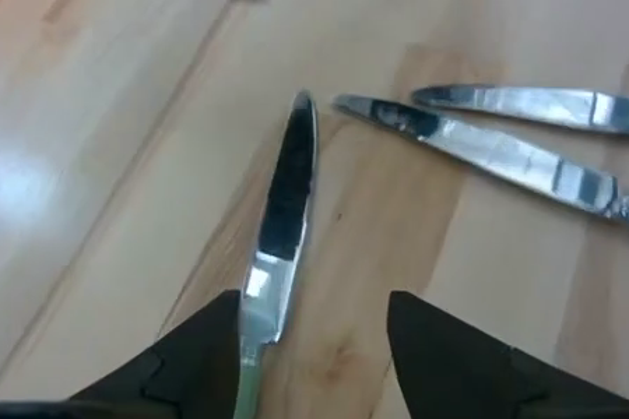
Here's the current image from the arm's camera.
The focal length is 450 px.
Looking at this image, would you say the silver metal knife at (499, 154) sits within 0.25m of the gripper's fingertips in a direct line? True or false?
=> true
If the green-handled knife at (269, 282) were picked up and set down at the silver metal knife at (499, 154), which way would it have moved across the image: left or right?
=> right
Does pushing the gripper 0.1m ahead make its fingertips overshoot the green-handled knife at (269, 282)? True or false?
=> true
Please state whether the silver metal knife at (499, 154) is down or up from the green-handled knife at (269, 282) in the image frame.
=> up
